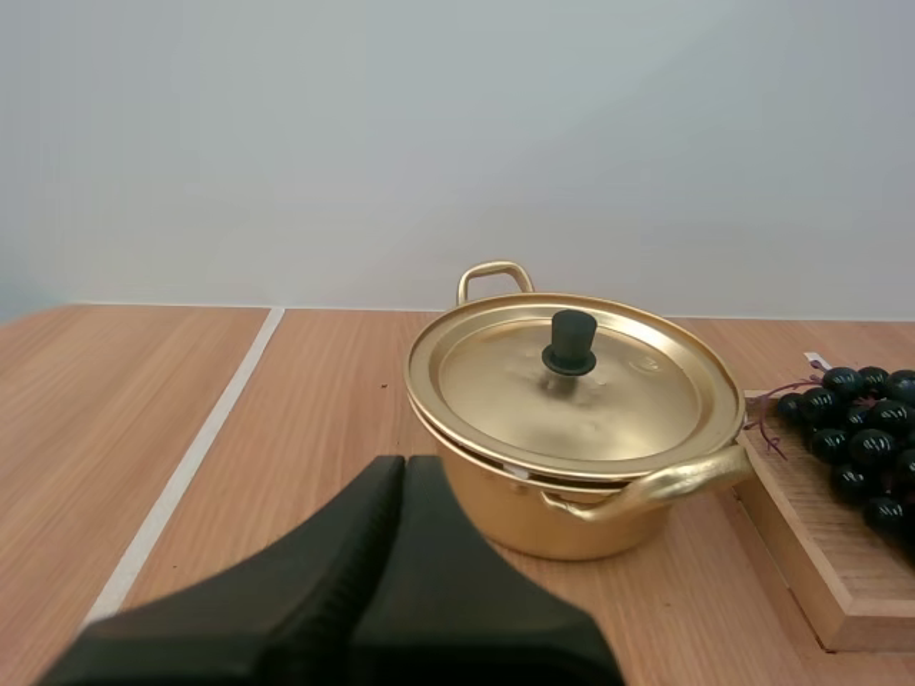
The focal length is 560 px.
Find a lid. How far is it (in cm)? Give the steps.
Pixel: (569, 386)
Edge pixels: (408, 364), (744, 411)
Size in the image = √((744 - 408)² + (411 - 364)²) = 339 px
Actual size ≈ 16.5 cm
Depth = focal length × actual size / size in the image = 560 × 16.5 / 339 = 27.3 cm
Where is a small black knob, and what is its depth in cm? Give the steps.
Pixel: (566, 356)
Edge pixels: (568, 375), (570, 311)
Size in the image = √((570 - 568)² + (375 - 311)²) = 64 px
Actual size ≈ 3.3 cm
Depth = focal length × actual size / size in the image = 560 × 3.3 / 64 = 28.9 cm
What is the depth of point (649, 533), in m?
0.279
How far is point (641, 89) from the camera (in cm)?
40.8
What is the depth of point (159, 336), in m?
0.447
